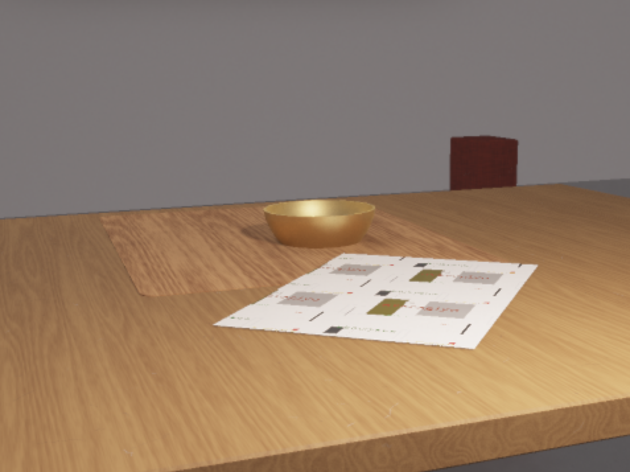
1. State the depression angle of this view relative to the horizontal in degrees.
10
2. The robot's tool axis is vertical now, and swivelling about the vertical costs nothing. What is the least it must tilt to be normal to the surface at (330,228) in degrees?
70
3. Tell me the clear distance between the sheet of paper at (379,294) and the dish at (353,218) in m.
0.030
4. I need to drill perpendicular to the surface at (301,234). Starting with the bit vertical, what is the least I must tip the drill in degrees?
63
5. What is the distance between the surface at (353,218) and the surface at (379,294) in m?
0.217
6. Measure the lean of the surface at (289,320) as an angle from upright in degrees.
90
